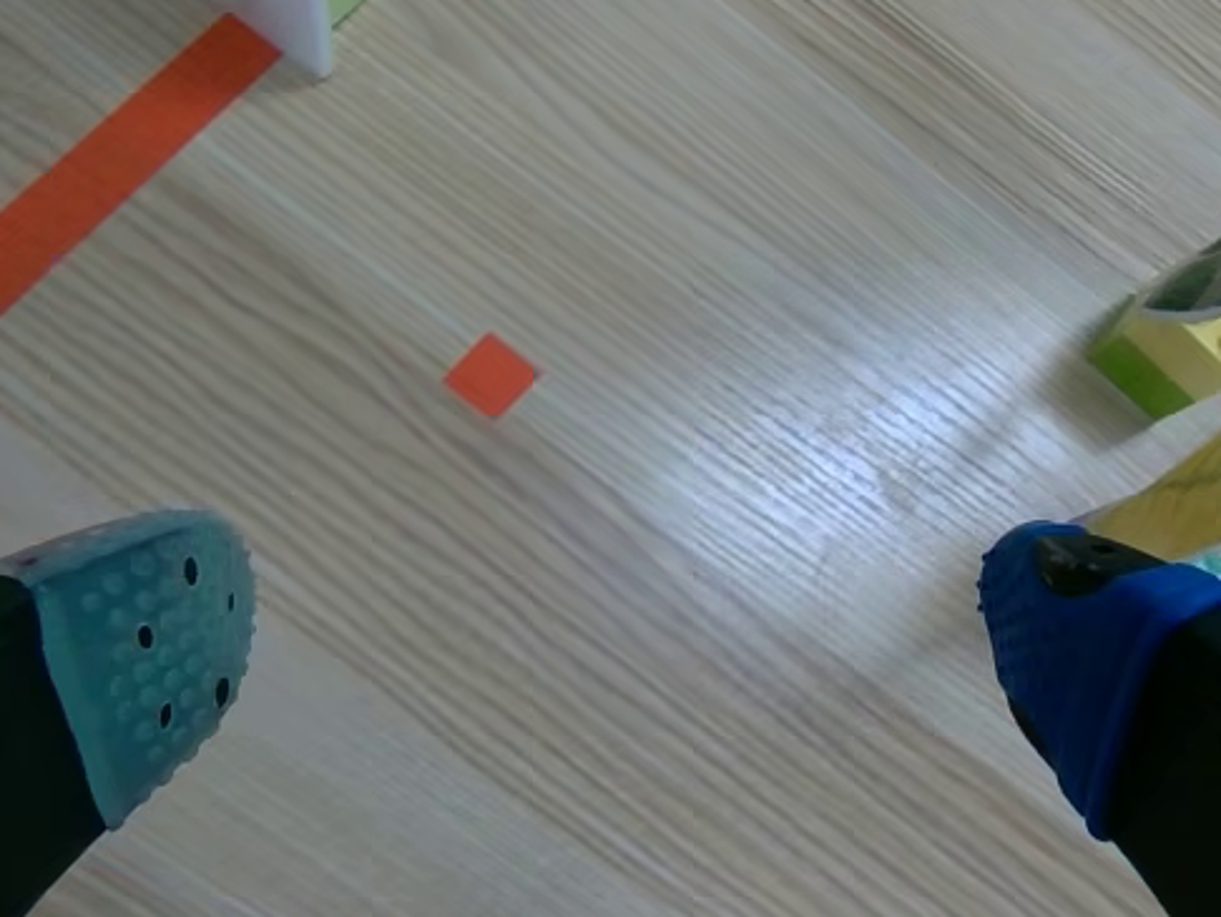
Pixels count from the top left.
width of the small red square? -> 2 centimetres.
